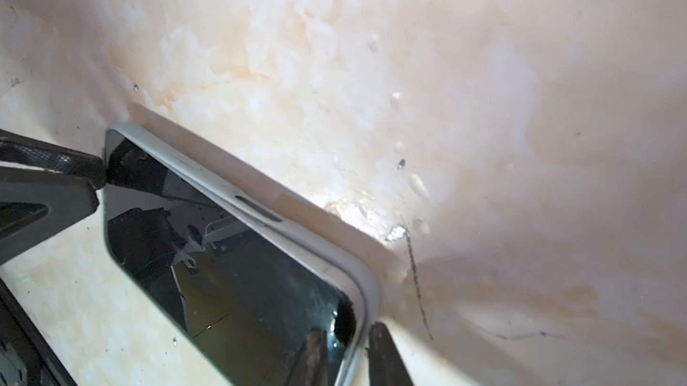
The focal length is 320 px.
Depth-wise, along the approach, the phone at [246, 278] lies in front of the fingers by 2.7 cm.
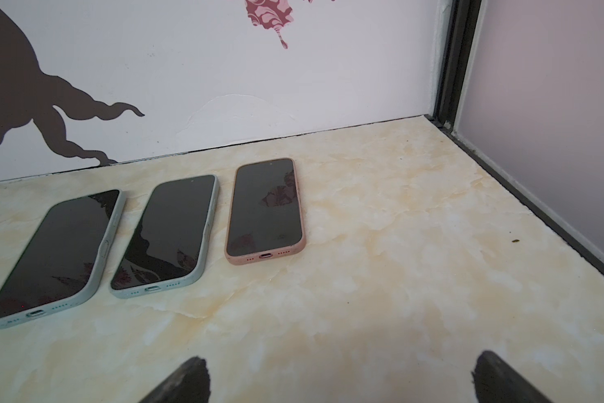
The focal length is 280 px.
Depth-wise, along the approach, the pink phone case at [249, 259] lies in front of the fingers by 14.1 cm.
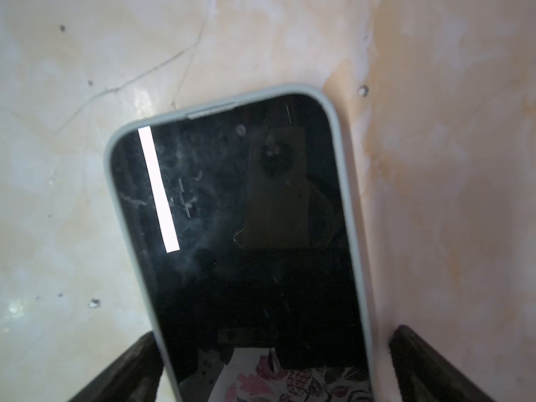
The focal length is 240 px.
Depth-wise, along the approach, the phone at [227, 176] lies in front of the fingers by 1.2 cm.
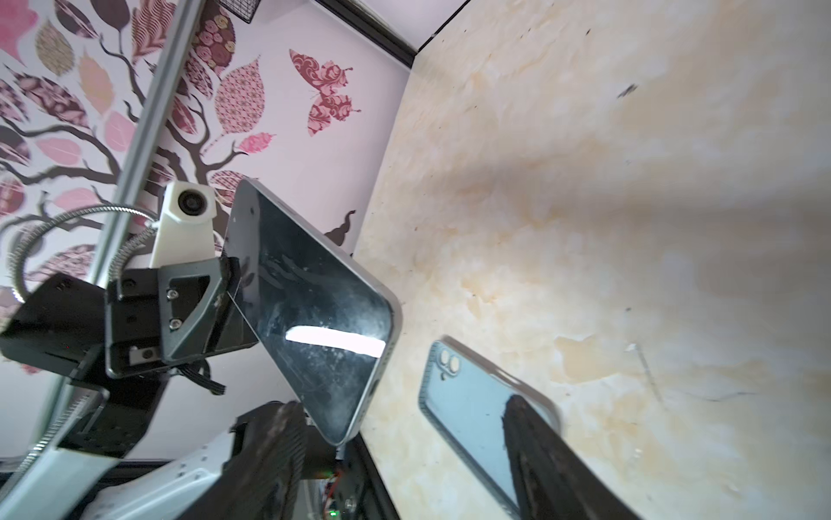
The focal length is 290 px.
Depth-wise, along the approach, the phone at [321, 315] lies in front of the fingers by 4.4 cm.
